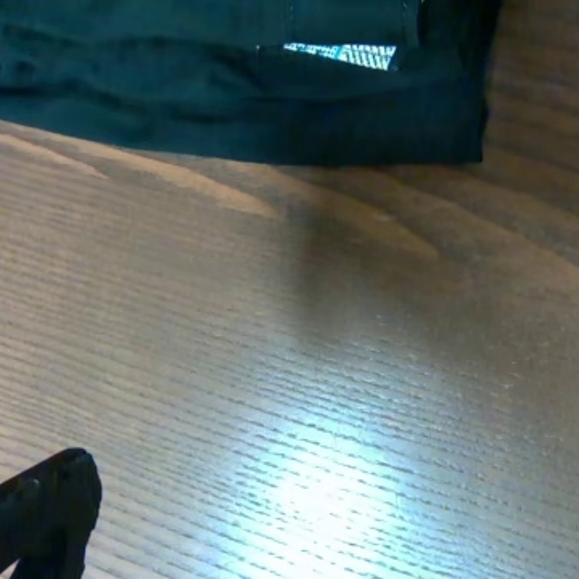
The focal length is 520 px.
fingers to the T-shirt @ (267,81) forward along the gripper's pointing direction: 0.129 m
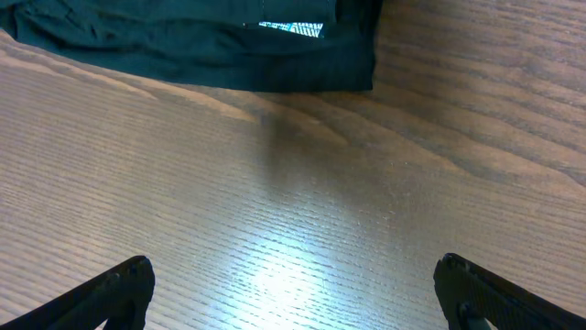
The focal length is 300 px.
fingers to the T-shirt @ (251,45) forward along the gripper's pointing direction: 0.129 m
